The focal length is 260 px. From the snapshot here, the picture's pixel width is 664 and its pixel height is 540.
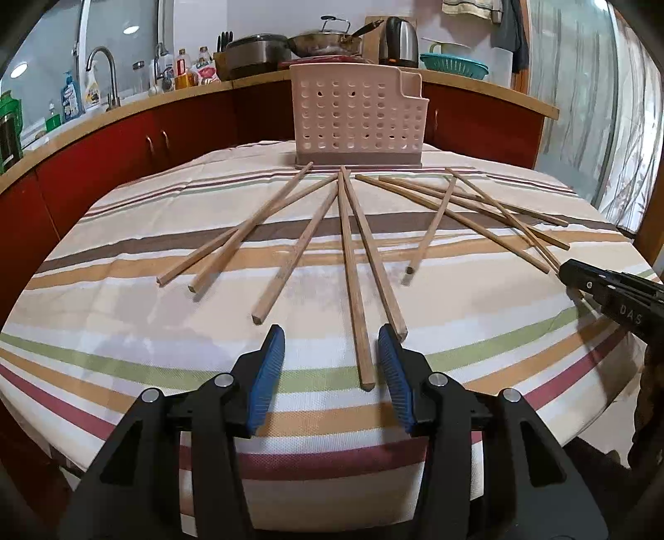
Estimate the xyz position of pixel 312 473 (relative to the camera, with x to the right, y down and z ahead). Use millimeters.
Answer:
(-8, 83, 79)

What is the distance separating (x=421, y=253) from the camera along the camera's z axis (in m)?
0.18

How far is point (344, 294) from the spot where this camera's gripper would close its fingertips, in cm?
3.2

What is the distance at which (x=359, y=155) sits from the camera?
0.32 metres

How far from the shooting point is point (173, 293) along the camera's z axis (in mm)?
154

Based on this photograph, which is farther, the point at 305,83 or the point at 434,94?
the point at 434,94

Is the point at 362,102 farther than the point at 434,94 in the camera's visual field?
No

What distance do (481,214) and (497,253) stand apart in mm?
70

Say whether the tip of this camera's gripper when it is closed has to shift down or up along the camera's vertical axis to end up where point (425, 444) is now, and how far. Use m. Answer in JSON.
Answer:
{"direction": "down", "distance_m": 0.041}

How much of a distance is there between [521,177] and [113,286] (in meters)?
0.62

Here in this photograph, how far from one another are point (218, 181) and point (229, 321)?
0.811 ft

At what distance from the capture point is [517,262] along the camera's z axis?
0.18 meters

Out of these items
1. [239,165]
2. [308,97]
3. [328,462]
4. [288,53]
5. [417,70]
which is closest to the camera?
[328,462]

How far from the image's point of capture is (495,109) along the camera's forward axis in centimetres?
50.6

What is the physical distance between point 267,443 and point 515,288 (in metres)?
0.19

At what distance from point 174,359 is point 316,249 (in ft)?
0.41

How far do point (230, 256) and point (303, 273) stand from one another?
0.06 meters

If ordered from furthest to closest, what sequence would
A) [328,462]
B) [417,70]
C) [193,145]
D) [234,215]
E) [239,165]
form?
[193,145] → [417,70] → [239,165] → [234,215] → [328,462]

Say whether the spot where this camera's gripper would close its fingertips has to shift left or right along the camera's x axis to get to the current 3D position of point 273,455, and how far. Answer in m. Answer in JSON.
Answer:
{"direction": "left", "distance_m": 0.024}

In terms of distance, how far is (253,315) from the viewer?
0.14 m

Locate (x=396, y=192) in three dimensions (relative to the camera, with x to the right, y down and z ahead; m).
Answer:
(0.070, -0.083, 0.265)

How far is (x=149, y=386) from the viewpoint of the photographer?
0.10 metres

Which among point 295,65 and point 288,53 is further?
point 288,53

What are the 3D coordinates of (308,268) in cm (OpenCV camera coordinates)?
(-1.6, 0.0, 17.4)

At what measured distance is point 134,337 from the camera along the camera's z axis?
0.12 meters

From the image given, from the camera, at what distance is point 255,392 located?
7.5cm

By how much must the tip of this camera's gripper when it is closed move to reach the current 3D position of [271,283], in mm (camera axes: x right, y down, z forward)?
(-39, -25, 30)
